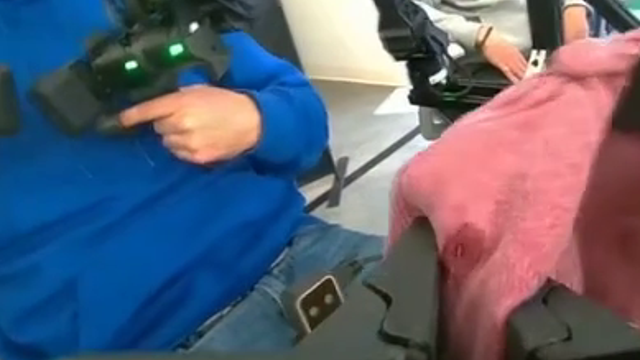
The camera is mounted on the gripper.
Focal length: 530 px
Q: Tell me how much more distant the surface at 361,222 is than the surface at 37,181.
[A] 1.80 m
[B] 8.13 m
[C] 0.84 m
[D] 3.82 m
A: [A] 1.80 m
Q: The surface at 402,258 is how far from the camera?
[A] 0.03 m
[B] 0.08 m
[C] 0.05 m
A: [B] 0.08 m
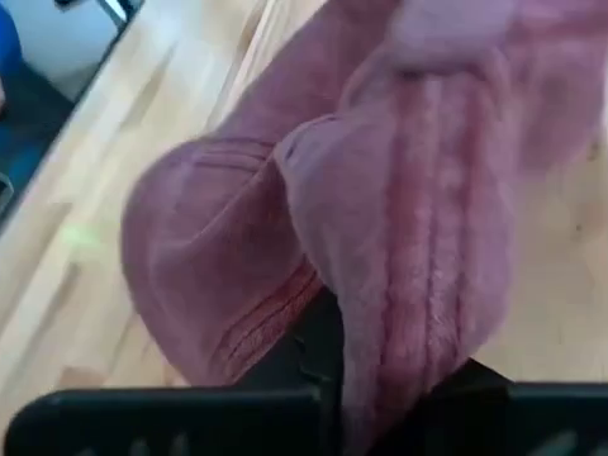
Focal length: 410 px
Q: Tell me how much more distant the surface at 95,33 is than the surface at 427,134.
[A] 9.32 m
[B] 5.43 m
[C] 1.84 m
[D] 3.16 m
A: [D] 3.16 m
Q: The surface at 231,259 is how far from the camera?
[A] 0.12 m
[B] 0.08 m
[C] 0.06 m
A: [A] 0.12 m
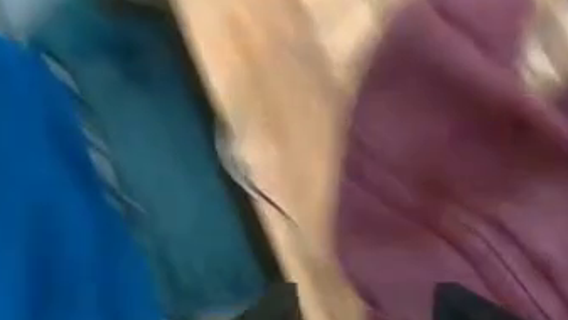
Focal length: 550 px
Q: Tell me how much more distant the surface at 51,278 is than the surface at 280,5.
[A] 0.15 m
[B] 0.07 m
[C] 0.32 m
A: [A] 0.15 m
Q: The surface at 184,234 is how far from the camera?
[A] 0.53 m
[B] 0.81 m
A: [A] 0.53 m
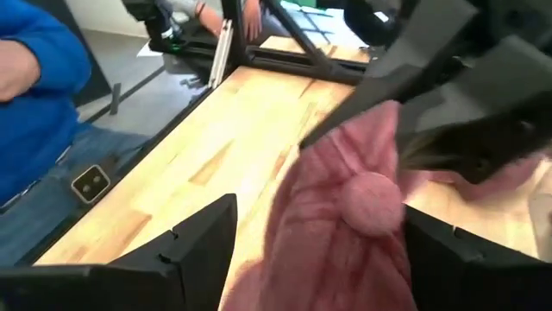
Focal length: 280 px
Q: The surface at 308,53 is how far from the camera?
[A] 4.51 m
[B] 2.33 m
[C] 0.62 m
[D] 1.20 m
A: [C] 0.62 m
